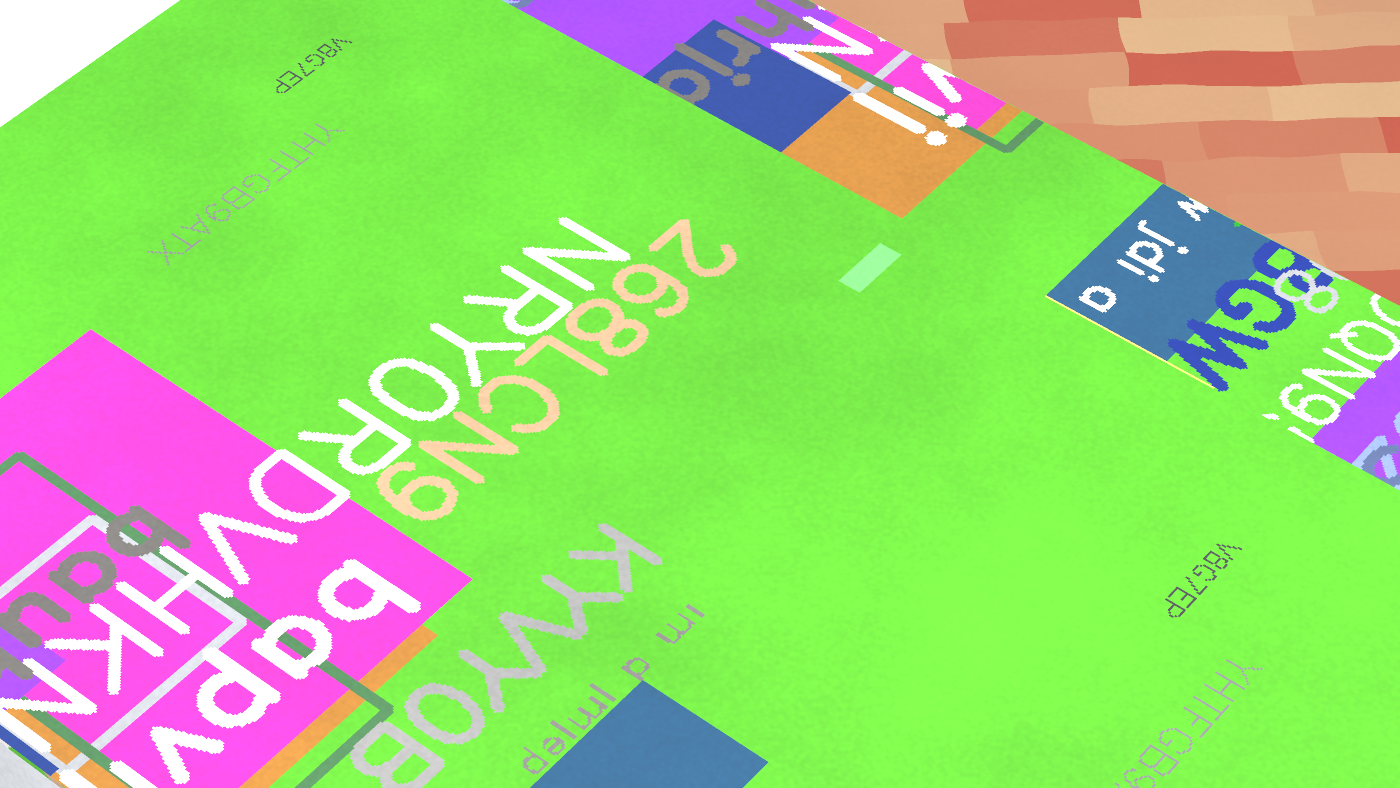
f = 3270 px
the surface at (400,43) compared to the surface at (917,785), nearer: surface at (917,785)
the surface at (248,249) distance from viewpoint (centimeters): 45.4
depth of the surface at (154,448) (centimeters): 42.9
the surface at (1052,330) distance from lens (centimeters): 44.1
range to the surface at (206,88) (centimeters): 47.7
the surface at (938,505) depth from viewpoint (centimeters): 42.0
the surface at (917,785) to the surface at (400,43) straight line (centimeters): 15.2
the surface at (938,505) distance from the surface at (248,249) (centimeters): 10.5
